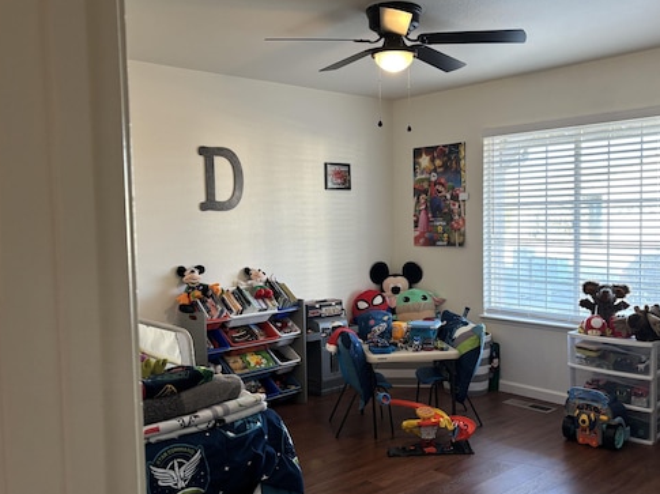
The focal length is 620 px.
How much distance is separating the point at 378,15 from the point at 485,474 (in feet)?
8.75

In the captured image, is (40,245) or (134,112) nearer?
(40,245)

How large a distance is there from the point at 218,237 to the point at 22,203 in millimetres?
4473

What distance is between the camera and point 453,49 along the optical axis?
166 inches

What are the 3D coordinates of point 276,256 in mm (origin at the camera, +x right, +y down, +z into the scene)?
(-449, 82, 5345)

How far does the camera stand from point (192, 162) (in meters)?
4.82

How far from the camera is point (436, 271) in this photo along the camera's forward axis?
5885 millimetres

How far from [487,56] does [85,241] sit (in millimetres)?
4286

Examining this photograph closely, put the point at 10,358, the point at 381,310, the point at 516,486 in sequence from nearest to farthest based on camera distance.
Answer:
the point at 10,358 → the point at 516,486 → the point at 381,310

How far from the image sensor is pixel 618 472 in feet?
11.8

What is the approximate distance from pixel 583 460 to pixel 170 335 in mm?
2636

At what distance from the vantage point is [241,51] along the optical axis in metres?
4.24

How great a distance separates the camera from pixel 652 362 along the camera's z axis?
402 centimetres

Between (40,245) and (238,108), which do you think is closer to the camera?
(40,245)

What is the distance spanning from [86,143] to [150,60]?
13.9 feet

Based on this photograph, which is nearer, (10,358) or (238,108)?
(10,358)

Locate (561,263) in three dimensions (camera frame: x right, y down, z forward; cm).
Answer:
(187, 13, 496)

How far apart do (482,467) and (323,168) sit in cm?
299

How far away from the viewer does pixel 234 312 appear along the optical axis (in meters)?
4.85

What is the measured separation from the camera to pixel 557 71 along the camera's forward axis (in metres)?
4.83

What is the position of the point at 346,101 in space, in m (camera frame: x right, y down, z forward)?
(0.16, -1.35, 5.81)

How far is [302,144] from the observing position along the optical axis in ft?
18.1

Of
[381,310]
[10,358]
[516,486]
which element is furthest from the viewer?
[381,310]
